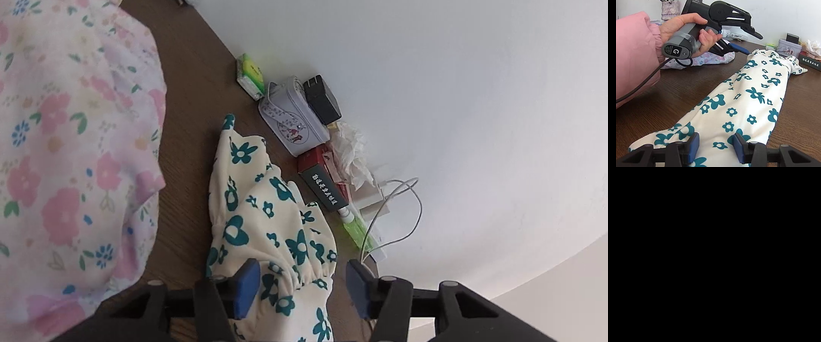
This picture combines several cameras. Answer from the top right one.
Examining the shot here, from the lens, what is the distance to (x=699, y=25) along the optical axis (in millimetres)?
295

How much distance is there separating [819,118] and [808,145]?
10.9 centimetres

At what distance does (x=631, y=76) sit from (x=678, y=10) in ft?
3.014

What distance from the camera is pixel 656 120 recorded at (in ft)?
0.836

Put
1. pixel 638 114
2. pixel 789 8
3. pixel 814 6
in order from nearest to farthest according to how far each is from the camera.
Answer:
1. pixel 638 114
2. pixel 814 6
3. pixel 789 8

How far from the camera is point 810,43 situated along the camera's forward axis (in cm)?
52.8

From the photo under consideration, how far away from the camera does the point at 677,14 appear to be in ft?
3.054

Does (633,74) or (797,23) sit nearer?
(633,74)

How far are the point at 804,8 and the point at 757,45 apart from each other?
0.324 metres

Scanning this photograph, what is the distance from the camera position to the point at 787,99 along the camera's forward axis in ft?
1.122

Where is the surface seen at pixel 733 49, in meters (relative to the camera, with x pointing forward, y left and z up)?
(0.338, -0.036, 0.084)

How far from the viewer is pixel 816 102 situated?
34.2 cm

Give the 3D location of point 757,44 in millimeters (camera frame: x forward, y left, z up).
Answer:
(739, -214, 219)

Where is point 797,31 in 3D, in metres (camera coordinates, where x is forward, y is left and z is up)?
(0.560, -0.366, 0.254)

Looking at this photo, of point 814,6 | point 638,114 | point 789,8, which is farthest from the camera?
point 789,8

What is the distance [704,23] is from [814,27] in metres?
0.512

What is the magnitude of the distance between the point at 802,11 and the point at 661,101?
655 millimetres

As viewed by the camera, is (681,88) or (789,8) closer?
(681,88)

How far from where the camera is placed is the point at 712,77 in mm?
417

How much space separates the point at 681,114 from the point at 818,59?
60.6cm

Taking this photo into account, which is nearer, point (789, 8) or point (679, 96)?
point (679, 96)

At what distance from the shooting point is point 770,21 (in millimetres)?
628

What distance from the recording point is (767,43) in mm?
679
